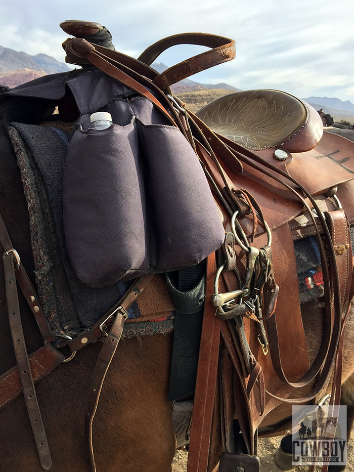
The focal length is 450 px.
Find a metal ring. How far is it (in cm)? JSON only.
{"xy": [266, 230], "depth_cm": 77.8}
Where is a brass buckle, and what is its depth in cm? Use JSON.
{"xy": [109, 316], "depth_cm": 64.0}
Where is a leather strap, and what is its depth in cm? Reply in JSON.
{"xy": [24, 362], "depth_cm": 61.9}
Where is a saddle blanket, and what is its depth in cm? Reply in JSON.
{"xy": [57, 264], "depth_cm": 63.7}
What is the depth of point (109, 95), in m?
0.710
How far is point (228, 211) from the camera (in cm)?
74.7
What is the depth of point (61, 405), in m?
0.650
